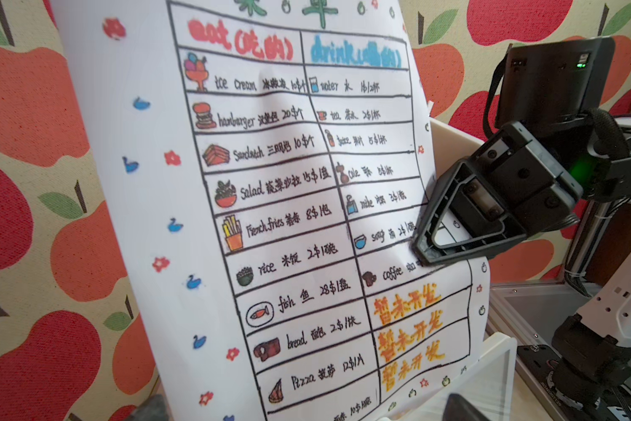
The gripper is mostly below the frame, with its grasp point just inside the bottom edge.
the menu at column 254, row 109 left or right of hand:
left
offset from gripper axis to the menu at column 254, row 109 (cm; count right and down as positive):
(-2, -8)
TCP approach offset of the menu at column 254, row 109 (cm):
8
